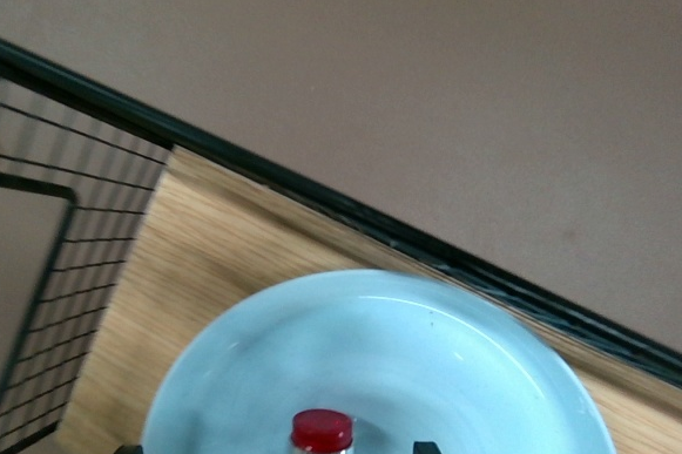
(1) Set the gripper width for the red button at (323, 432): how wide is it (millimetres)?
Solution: approx. 22 mm
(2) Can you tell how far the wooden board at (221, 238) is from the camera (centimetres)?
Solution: approx. 19.5 cm
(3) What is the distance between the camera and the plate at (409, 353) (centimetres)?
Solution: approx. 18.4 cm
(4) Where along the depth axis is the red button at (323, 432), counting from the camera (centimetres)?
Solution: approx. 17.1 cm
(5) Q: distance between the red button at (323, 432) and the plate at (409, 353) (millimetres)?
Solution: approx. 47 mm
